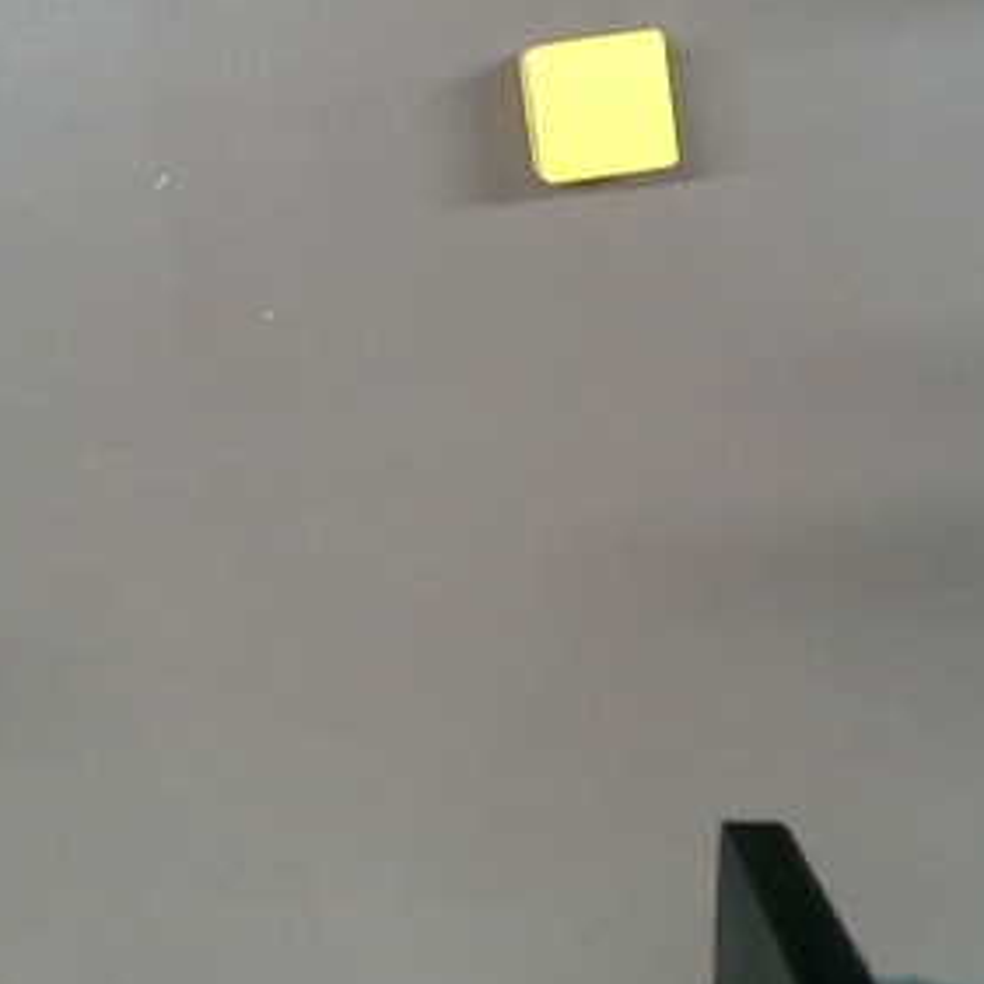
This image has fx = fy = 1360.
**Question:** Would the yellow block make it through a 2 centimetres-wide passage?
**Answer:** No

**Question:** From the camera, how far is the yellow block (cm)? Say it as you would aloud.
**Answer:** Forty-eight centimetres

